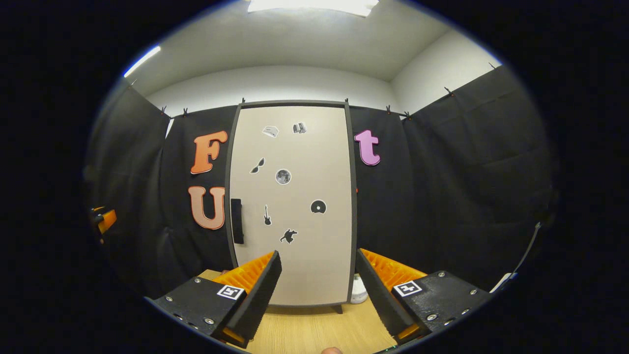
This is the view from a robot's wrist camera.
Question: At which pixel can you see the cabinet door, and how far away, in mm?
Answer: column 292, row 206, 406 millimetres

